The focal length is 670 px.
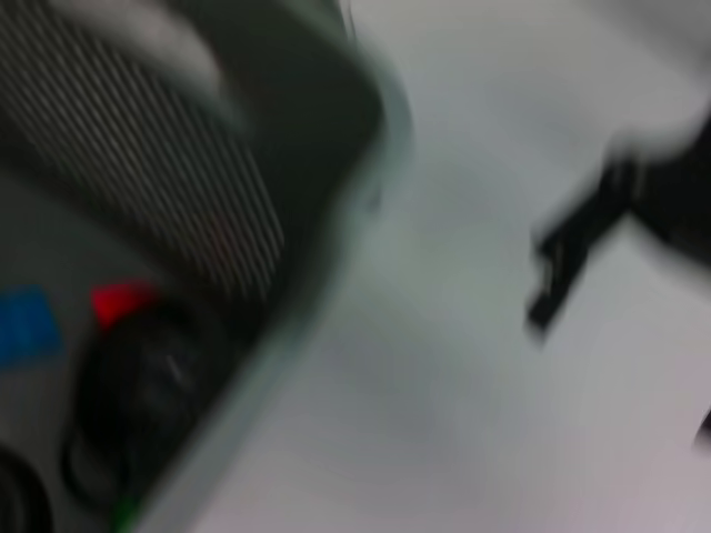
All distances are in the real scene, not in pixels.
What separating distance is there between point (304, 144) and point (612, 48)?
492 mm

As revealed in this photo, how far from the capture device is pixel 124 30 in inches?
11.32

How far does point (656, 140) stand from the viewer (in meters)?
0.590

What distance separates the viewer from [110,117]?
32.2 cm

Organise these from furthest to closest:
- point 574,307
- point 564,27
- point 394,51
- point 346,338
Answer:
point 564,27
point 394,51
point 574,307
point 346,338

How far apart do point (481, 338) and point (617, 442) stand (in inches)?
3.97

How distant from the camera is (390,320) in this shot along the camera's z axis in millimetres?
414

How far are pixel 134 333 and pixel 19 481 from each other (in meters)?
0.073

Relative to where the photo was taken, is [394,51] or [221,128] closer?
[221,128]

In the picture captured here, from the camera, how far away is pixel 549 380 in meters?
0.424

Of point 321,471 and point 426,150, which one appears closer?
point 321,471

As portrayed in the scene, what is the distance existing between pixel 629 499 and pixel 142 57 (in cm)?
35.1

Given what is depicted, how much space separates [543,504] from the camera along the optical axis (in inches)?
14.88

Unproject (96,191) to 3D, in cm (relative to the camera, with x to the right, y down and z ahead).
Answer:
(-13.5, -4.3, 36.6)

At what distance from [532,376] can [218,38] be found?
278 mm

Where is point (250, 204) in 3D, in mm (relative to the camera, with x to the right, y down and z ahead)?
(-45, -30, 312)

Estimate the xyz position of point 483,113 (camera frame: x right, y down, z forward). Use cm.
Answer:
(10.9, -12.6, 54.5)

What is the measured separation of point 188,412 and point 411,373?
155 millimetres

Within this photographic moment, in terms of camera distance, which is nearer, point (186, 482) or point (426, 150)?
point (186, 482)

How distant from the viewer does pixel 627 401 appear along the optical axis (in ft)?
1.421

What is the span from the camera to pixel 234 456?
342 mm

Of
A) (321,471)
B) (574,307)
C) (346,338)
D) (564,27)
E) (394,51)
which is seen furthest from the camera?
(564,27)

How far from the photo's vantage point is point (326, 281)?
197mm
